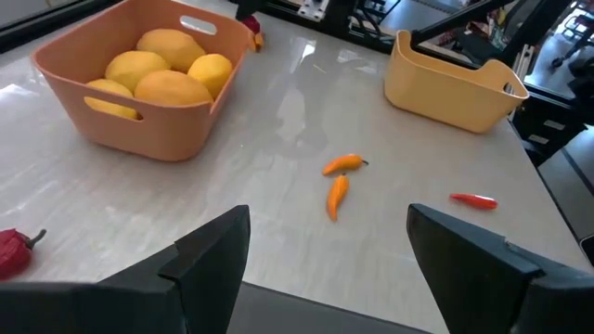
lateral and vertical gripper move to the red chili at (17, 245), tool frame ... Left: 19.5 centimeters, down: 5.7 centimeters
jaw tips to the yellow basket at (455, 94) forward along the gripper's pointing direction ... 34.6 centimeters
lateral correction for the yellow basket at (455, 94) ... Right
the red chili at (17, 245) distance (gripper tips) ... 21.4 centimeters
